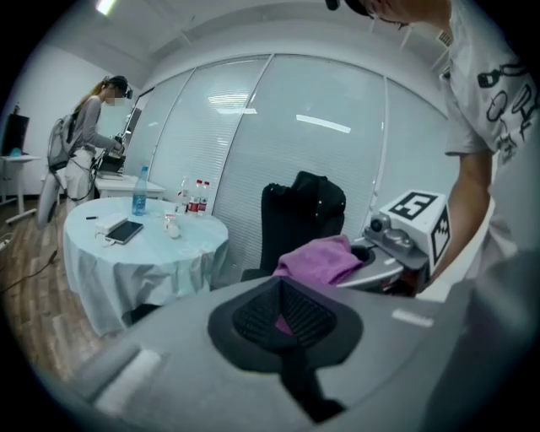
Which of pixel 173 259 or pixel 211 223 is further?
pixel 211 223

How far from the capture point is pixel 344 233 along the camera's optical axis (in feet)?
2.693

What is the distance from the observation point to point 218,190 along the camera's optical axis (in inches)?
37.77

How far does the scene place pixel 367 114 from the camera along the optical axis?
0.717m

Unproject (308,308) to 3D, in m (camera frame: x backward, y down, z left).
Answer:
(-0.068, 0.059, -0.020)

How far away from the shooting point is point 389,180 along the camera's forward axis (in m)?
0.738

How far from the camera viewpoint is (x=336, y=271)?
0.109 meters

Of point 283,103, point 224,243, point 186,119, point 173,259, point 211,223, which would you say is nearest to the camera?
point 173,259

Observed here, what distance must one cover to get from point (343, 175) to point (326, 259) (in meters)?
0.846

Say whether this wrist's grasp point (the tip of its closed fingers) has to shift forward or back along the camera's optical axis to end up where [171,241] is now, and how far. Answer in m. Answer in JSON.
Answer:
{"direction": "forward", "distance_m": 0.266}

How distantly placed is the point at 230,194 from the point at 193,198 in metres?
0.303

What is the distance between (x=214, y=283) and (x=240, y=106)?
4.449 feet

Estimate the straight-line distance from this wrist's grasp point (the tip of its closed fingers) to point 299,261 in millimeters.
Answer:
26

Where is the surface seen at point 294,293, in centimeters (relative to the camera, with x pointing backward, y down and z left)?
(-8.3, 5.8, -1.4)

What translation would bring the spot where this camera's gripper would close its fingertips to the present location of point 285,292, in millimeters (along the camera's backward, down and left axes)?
(15, 11, 0)

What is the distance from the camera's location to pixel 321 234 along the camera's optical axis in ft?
2.158

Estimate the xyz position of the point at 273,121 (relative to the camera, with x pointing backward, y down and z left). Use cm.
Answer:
(-84.9, -70.2, 1.8)

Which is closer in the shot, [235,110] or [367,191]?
[367,191]

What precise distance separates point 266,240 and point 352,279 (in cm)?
50.0

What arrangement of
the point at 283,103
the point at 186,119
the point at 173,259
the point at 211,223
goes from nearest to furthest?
1. the point at 173,259
2. the point at 211,223
3. the point at 283,103
4. the point at 186,119

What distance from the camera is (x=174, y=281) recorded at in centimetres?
28.1

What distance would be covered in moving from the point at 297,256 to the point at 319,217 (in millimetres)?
526

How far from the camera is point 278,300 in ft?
0.316

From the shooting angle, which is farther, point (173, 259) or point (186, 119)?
point (186, 119)

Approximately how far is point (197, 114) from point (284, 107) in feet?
2.946

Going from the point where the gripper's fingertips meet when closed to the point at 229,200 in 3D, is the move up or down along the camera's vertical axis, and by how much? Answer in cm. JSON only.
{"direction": "up", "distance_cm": 15.7}

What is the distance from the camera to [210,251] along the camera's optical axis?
422mm
